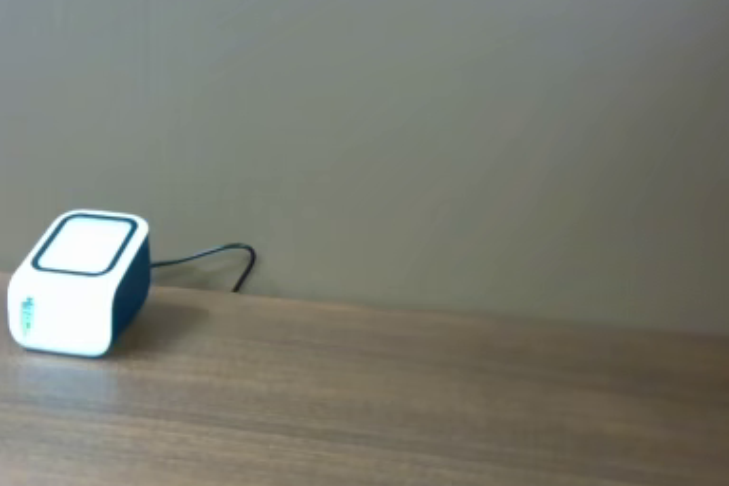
Pushed sideways the long way to the frame's border, which border does the white barcode scanner hit, left or right? Right.
With columns numbered from the left edge, is the column shift that would bring the white barcode scanner to the centre negative or positive? Positive.
